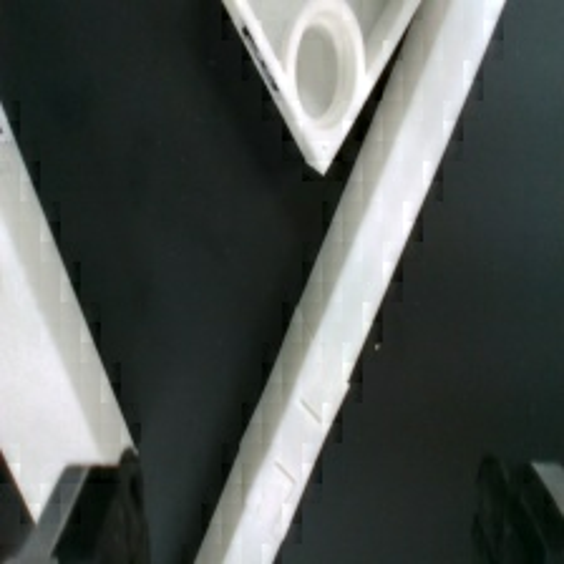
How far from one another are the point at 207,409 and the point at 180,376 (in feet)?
0.055

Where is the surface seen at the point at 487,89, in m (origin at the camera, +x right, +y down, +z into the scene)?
(0.104, -0.055, 0.206)

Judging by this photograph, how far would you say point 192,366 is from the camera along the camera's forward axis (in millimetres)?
196

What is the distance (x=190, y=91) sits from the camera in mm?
178

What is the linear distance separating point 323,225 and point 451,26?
7.4 cm

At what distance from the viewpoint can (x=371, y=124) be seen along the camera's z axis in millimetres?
195

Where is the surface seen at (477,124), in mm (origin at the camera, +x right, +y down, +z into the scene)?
(99, -45, 208)

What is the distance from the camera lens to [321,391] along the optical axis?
17.7 cm

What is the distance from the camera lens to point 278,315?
7.92 inches

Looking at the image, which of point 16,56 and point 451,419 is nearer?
point 16,56

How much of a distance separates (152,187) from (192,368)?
2.08 inches

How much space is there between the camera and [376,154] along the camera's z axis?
0.179 m

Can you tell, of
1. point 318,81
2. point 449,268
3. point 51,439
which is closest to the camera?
point 51,439

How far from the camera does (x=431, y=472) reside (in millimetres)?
233

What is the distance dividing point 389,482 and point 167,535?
4.83 inches

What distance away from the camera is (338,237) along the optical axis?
0.186 meters

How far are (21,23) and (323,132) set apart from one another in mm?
126

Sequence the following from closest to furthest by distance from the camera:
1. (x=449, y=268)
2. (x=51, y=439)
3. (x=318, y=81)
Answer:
(x=51, y=439) → (x=318, y=81) → (x=449, y=268)

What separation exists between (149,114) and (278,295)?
0.076 m

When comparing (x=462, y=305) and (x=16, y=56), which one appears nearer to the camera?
(x=16, y=56)

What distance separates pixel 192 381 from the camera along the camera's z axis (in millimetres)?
197

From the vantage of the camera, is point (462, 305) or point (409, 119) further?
point (462, 305)

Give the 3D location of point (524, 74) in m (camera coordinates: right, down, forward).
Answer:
(0.125, -0.060, 0.209)
